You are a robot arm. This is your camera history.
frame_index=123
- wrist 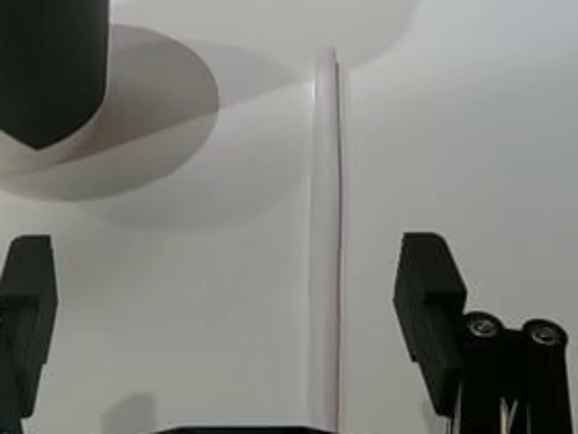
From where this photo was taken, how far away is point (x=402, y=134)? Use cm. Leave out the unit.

28.4

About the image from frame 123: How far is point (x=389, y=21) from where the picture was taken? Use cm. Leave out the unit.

32.5

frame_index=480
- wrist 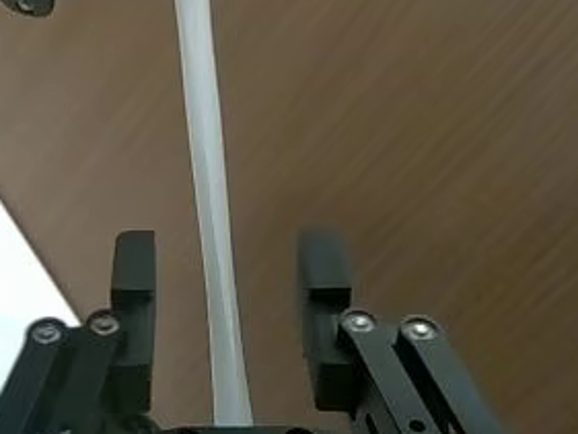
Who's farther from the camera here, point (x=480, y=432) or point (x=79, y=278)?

point (x=79, y=278)

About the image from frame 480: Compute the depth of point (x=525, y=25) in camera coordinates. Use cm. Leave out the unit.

48.9

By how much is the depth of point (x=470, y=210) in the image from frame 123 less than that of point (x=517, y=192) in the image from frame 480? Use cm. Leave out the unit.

22.3

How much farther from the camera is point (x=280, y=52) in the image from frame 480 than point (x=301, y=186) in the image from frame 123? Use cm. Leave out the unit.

29.8

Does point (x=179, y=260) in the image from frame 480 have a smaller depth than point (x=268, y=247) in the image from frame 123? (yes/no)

No

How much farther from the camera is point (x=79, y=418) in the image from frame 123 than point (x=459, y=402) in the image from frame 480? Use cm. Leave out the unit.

5.9

